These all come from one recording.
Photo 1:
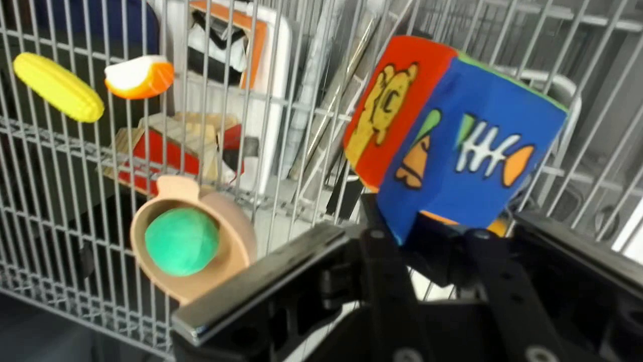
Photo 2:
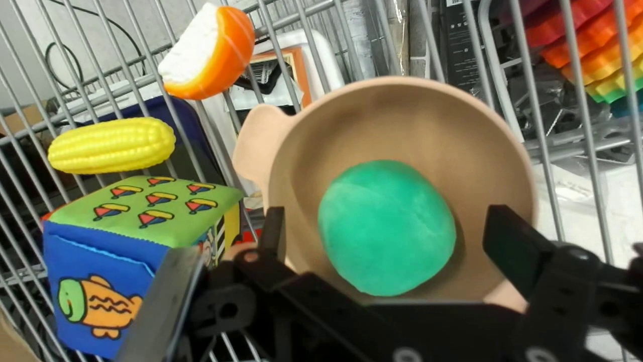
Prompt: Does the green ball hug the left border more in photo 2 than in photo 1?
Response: no

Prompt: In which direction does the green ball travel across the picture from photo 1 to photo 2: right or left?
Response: right

